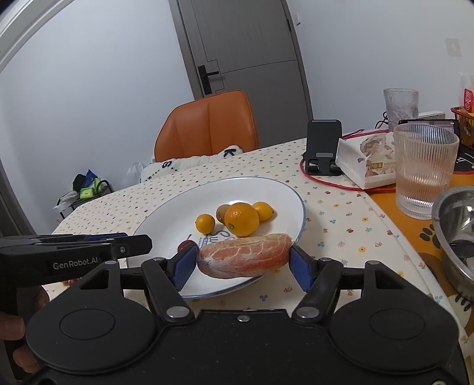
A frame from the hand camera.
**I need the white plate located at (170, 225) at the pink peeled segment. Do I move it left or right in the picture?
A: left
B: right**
B

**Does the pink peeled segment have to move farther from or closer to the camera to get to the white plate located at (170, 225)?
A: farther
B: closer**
A

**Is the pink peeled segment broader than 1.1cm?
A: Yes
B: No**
A

